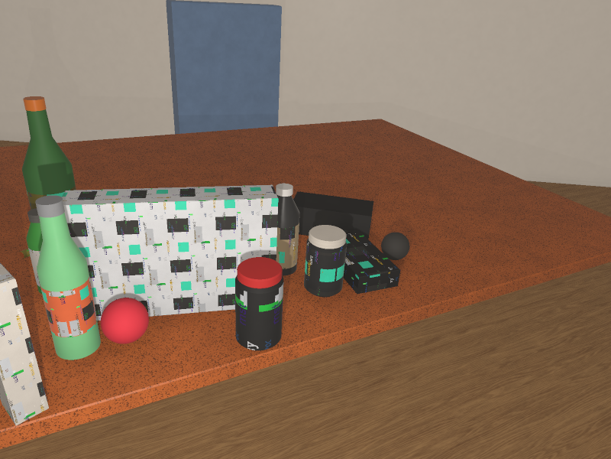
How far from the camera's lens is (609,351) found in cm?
195.2

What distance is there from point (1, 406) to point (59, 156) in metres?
0.40

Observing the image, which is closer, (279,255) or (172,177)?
(279,255)

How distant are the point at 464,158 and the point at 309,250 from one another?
99.5 centimetres

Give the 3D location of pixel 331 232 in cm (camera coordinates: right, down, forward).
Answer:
(4.4, 0.5, 81.7)

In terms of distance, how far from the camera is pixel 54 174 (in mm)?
789

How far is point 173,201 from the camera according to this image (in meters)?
0.69

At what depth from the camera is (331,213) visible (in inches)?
39.73

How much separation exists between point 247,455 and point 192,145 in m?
0.98

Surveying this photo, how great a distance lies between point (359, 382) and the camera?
5.639ft

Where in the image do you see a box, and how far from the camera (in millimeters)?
[171,242], 713 millimeters

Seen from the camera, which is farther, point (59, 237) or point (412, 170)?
point (412, 170)

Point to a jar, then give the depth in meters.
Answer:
(259, 303), 0.661 meters

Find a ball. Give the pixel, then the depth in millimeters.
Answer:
(395, 245), 936 millimeters

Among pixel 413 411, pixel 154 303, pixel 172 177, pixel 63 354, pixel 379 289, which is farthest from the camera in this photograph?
pixel 413 411

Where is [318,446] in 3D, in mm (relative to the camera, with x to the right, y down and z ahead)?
(41, 668, 1468)

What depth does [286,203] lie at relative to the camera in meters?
0.84

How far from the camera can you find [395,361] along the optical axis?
1.83 metres

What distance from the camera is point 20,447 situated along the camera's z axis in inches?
55.28

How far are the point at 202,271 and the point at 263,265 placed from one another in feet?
0.40
